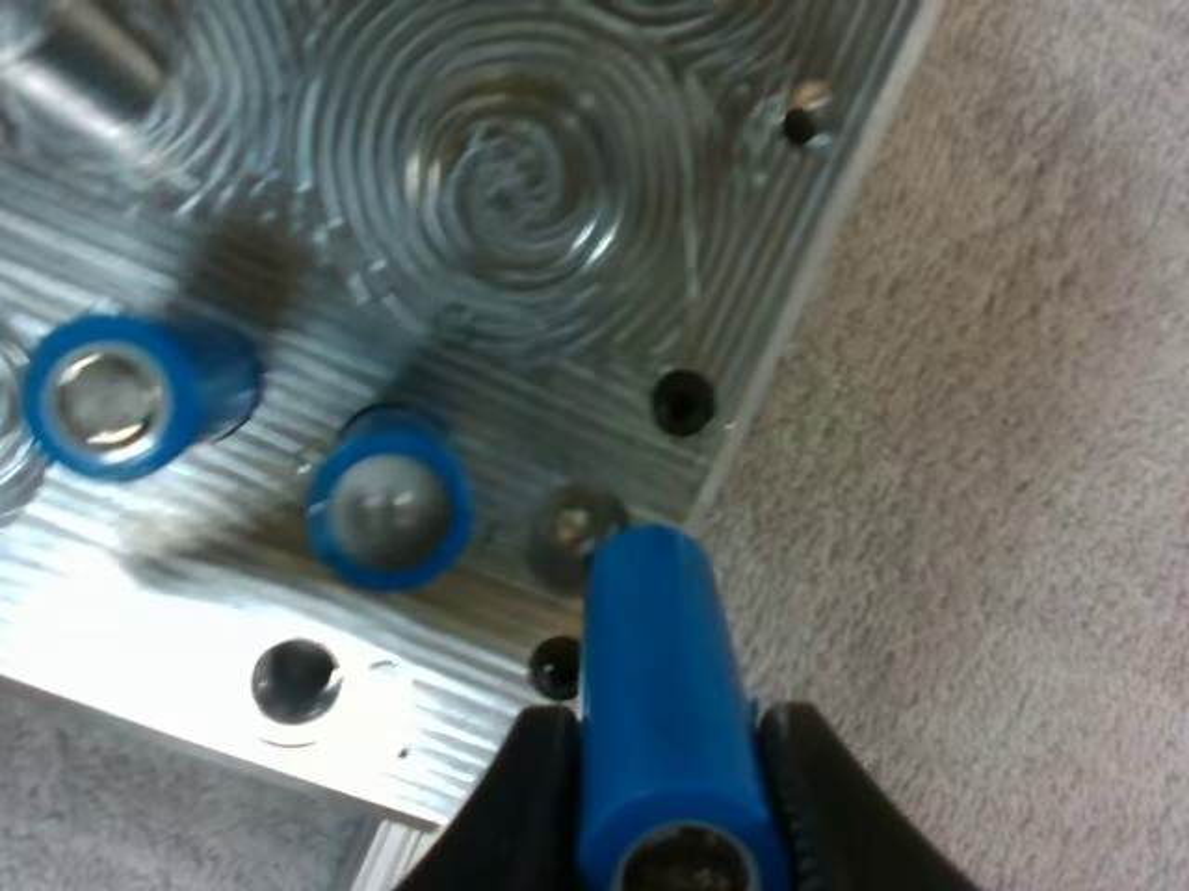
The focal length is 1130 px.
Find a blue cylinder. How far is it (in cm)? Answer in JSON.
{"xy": [671, 756], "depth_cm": 8.9}
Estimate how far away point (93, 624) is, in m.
0.169
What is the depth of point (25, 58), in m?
0.120
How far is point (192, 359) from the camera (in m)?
0.126
